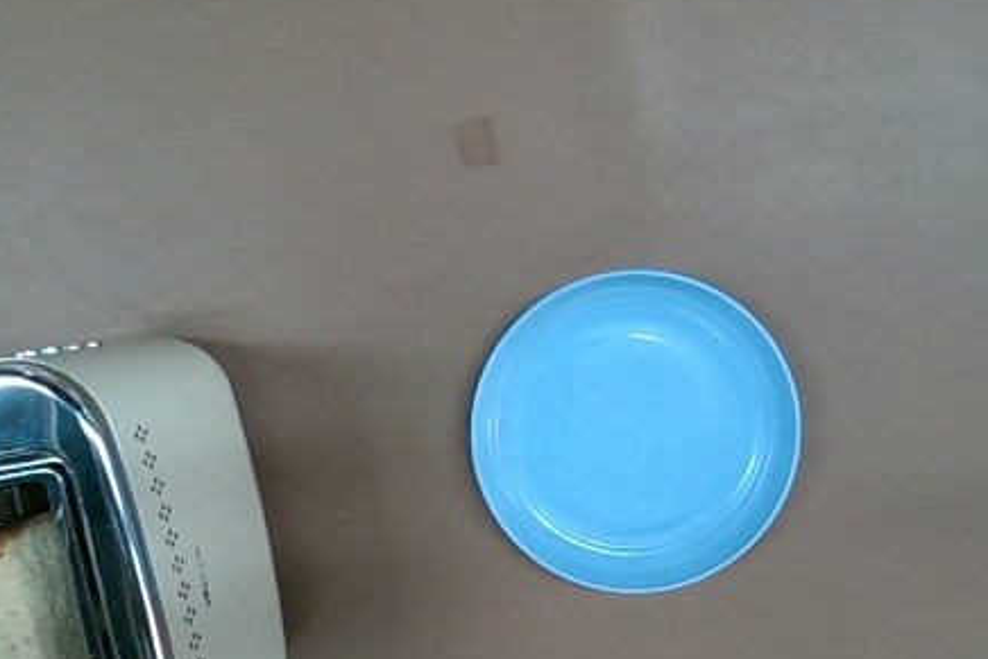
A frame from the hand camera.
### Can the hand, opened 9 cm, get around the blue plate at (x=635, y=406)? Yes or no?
no

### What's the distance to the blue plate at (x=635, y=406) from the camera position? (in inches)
21.4 in

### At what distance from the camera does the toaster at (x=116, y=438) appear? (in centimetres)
39.4 cm

